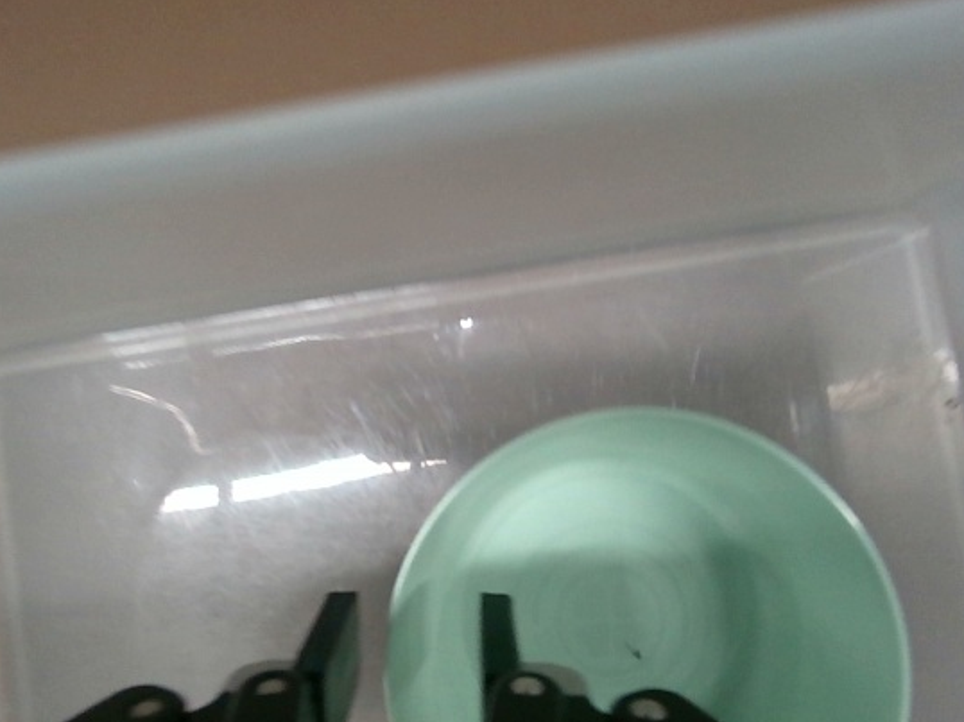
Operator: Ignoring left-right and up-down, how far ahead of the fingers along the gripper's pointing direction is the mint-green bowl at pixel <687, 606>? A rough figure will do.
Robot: It's 4 cm.
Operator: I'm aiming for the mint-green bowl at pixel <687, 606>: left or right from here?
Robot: Easy: right.
